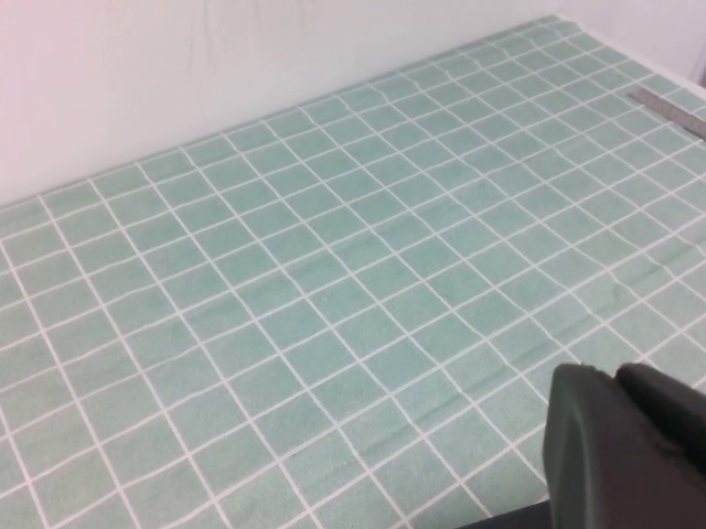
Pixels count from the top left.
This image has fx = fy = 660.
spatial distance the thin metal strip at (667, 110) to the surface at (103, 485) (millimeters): 673
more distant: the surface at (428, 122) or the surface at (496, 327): surface at (428, 122)
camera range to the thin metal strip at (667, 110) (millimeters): 739
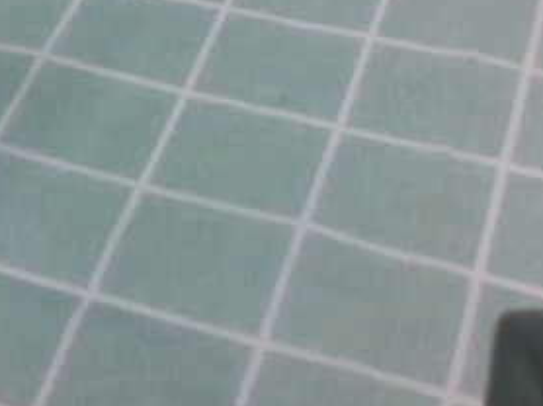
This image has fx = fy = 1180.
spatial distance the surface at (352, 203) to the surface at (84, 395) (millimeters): 98
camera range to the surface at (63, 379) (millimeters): 307
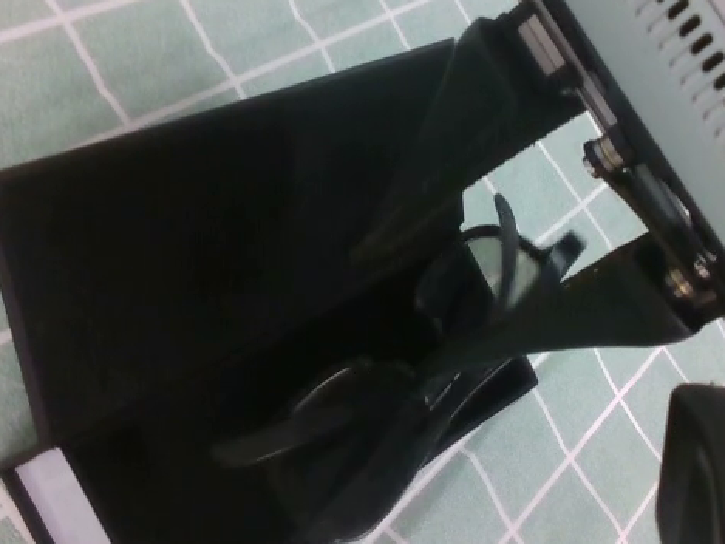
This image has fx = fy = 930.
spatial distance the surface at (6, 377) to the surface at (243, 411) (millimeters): 62
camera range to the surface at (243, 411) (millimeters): 261
